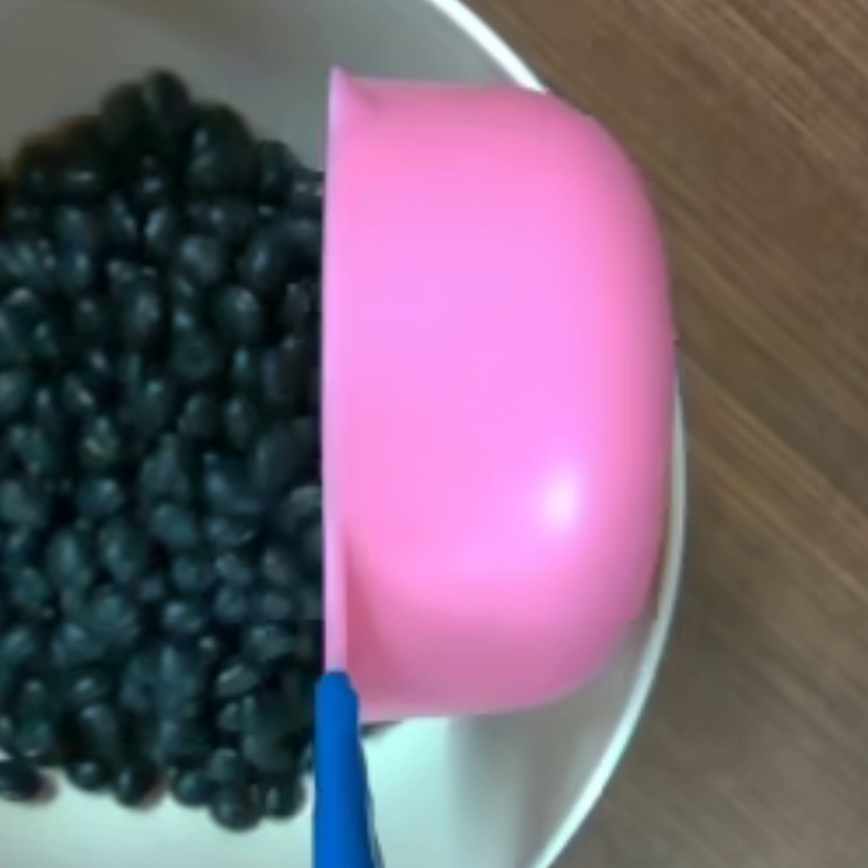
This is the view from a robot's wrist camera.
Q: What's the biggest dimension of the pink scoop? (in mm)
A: ~70 mm.
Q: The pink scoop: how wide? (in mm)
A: ~38 mm.
